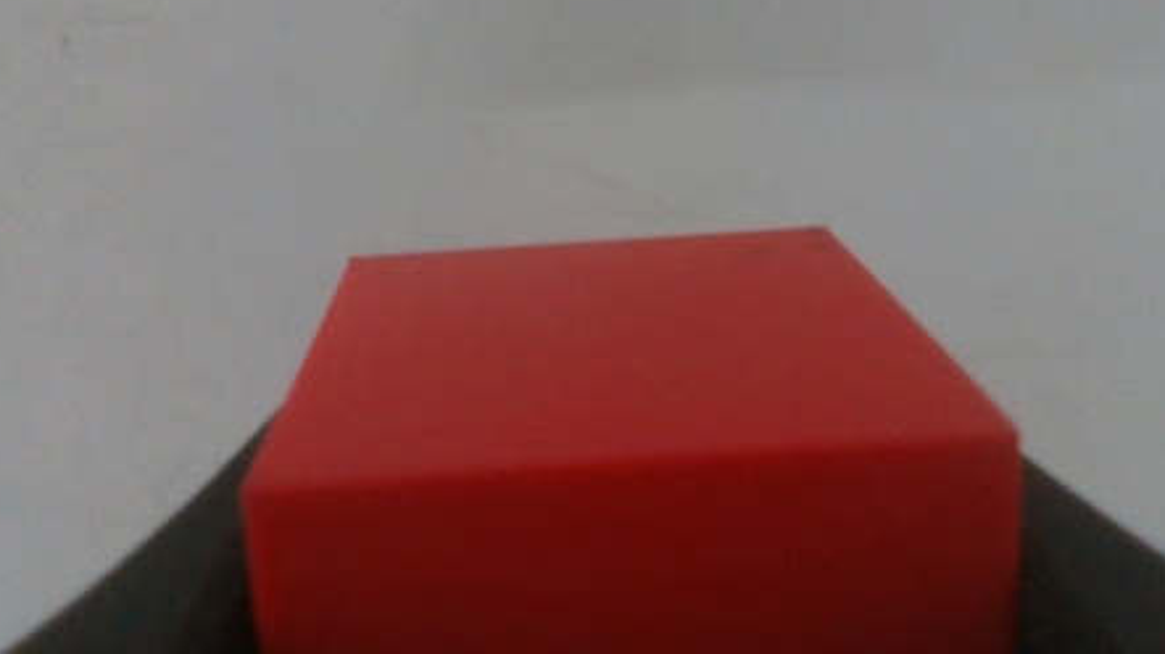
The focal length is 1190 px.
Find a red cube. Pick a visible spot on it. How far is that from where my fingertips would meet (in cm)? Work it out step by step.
Where the fingertips would meet: pixel (640, 472), depth ≈ 11.9 cm
Red cube: pixel (628, 446), depth ≈ 8.8 cm
Forward = object depth - fingertip depth = 8.8 - 11.9 = -3.1 cm
Right of the fingertips ≈ -0.2 cm
Down from the fingertips ≈ -0.9 cm
Distance = sqrt(forward^2 + right^2 + down^2) = sqrt((-3.1)^2 + (-0.2)^2 + (-0.9)^2) = 3.2 cm
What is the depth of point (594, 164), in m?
0.193
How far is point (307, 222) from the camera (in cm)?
18.9
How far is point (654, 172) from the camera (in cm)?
19.5
